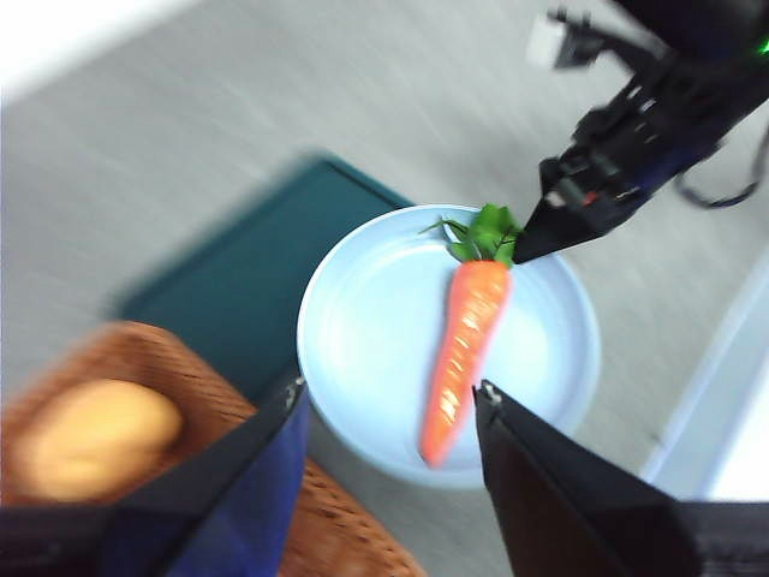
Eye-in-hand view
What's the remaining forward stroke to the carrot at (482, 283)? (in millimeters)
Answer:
235 mm
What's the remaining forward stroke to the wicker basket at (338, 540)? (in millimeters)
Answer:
143 mm
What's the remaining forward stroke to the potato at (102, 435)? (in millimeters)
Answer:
173 mm
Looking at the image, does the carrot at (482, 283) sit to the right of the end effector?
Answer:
yes
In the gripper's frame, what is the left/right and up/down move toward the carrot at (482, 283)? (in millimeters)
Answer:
61 mm right, then 54 mm down
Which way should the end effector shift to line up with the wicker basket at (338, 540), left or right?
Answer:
left
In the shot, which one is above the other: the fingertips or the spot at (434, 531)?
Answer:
the fingertips
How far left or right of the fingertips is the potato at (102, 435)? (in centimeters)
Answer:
18.1 cm left
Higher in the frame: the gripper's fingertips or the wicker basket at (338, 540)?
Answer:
the gripper's fingertips
